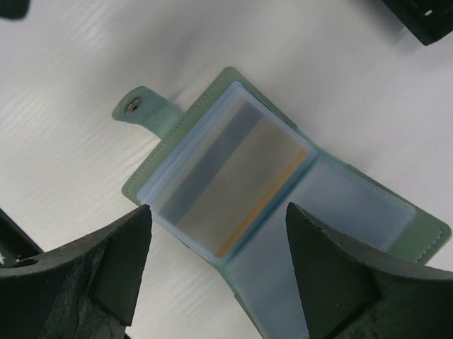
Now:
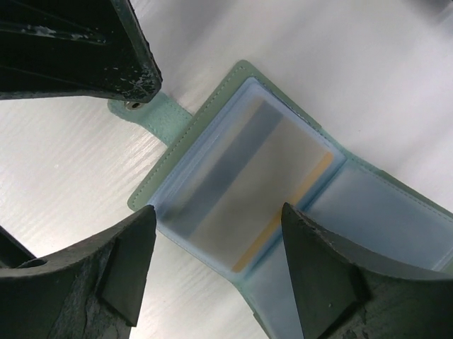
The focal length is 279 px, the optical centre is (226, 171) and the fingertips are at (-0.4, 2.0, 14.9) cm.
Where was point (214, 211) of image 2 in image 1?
[200, 200]
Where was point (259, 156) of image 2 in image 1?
[241, 150]
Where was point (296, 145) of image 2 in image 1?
[274, 140]
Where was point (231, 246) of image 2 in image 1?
[215, 232]
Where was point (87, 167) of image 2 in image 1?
[86, 157]
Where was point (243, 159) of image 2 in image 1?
[227, 152]
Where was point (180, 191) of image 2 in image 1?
[170, 181]
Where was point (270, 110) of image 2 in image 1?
[251, 110]
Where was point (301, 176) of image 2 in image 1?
[280, 169]
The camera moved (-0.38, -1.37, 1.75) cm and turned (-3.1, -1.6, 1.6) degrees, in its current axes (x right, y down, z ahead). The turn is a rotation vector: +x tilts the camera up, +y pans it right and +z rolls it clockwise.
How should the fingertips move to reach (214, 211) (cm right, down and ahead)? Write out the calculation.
Match in image 1: (200, 200)
Lens distortion: small
With the camera's turn undone = (200, 200) rotated by (3.1, 1.6, -1.6) degrees = (209, 185)
Shift in y = 185 - 211 = -26 px
Pixels from centre = 185 - 171 = 14 px
Depth = (focal length × move down - pixels from centre × move ahead) / shift = (279 × (-1.37) - 14 × 1.75) / (-26) = (-382.23 - 24.5) / (-26) = -406.73 / (-26) = 15.6 cm
Right of the camera = (x - centre x) × depth / focal length = (214 - 226) × 15.6 / 279 = -0.7 cm
Down from the camera = (y - centre y) × depth / focal length = (211 - 171) × 15.6 / 279 = 2.2 cm
Offset = (right, down, depth) - fingertips = (-0.7, 2.2, 15.6) - (-0.4, 2.0, 14.9) = (-0.3, 0.2, 0.7) cm
If I closed now, would that point be between the fingertips? yes
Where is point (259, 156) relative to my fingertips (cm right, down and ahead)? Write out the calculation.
Match in image 1: (241, 150)
Lens distortion: small
With the camera's turn undone = (241, 150) rotated by (3.1, 1.6, -1.6) degrees = (248, 134)
Shift in y = 134 - 156 = -22 px
Pixels from centre = 134 - 171 = -37 px
Depth = (focal length × move down - pixels from centre × move ahead) / shift = (279 × (-1.37) - (-37) × 1.75) / (-22) = (-382.23 - (-64.75)) / (-22) = -317.48 / (-22) = 14.4 cm
Right of the camera = (x - centre x) × depth / focal length = (259 - 226) × 14.4 / 279 = 1.7 cm
Down from the camera = (y - centre y) × depth / focal length = (156 - 171) × 14.4 / 279 = -0.8 cm
Offset = (right, down, depth) - fingertips = (1.7, -0.8, 14.4) - (-0.4, 2.0, 14.9) = (2.1, -2.8, -0.5) cm
If I closed now, would that point be between the fingertips? no
